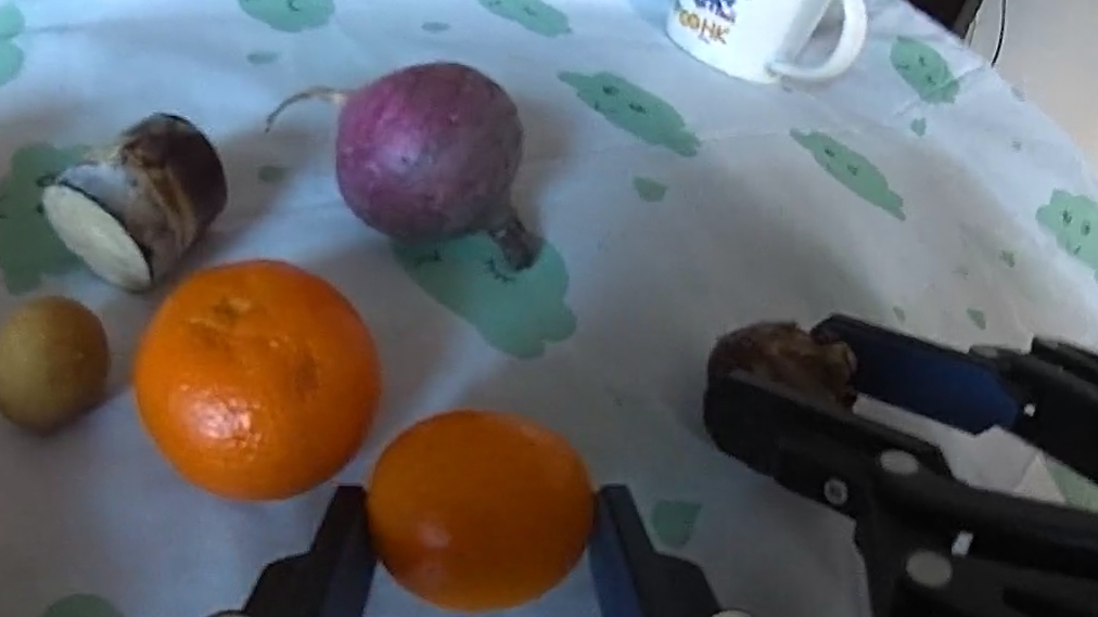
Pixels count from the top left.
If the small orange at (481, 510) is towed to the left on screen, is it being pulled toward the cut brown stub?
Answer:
yes
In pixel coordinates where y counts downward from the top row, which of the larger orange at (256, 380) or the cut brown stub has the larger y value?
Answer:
the larger orange
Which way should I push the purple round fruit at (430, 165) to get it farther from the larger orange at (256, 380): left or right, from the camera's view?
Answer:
right
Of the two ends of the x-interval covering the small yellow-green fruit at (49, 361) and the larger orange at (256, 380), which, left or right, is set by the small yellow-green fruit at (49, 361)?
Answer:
left
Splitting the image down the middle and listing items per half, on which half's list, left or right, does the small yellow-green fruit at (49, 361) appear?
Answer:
left
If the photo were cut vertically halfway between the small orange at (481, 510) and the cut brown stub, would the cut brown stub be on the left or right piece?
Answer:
left
